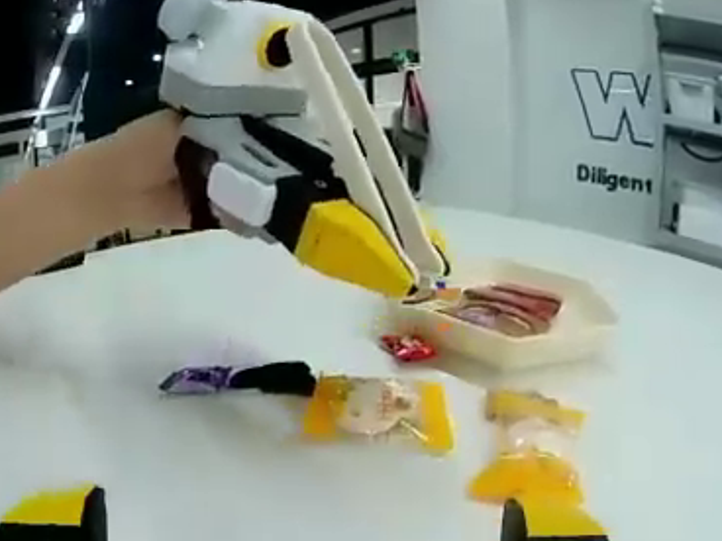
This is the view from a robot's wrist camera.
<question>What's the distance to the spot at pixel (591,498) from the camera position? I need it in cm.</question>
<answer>The spot at pixel (591,498) sits about 14.3 centimeters away.</answer>
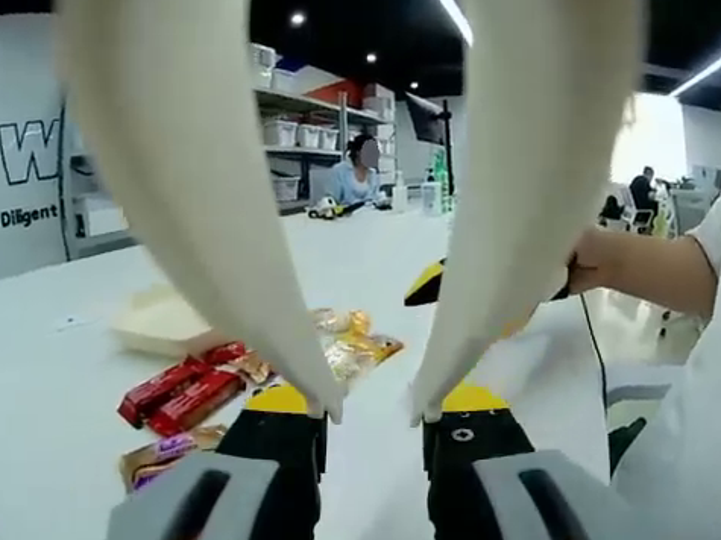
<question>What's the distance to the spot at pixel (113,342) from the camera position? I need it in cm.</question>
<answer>The spot at pixel (113,342) sits about 28.6 centimeters away.</answer>
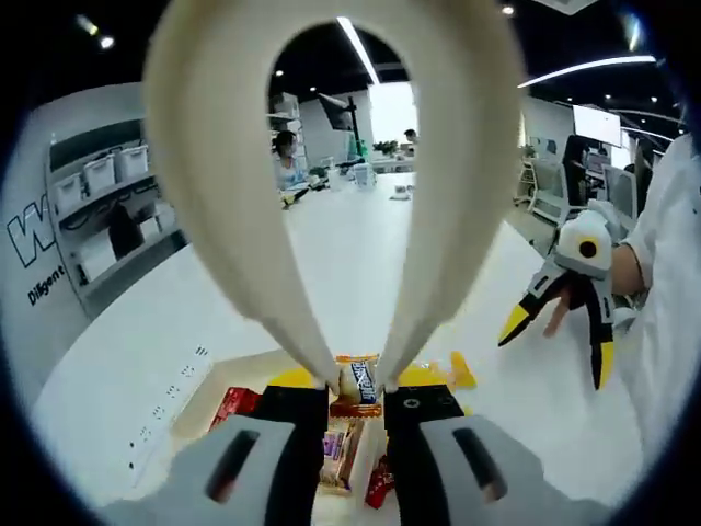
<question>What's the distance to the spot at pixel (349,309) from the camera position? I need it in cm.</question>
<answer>The spot at pixel (349,309) sits about 33.6 centimeters away.</answer>
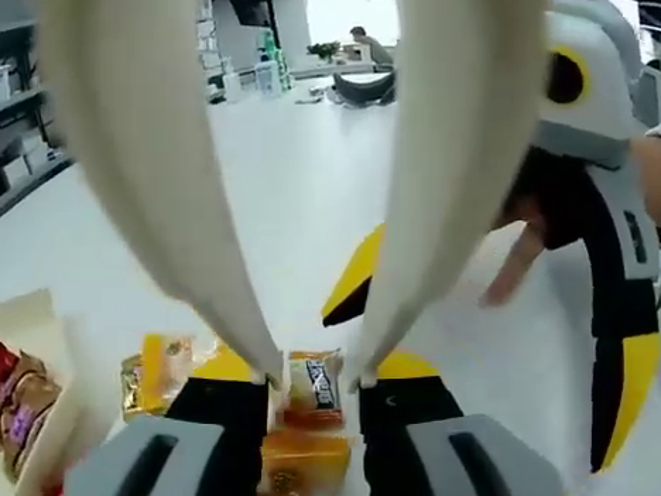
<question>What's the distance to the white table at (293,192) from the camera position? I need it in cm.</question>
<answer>The white table at (293,192) sits about 31.0 centimeters away.</answer>
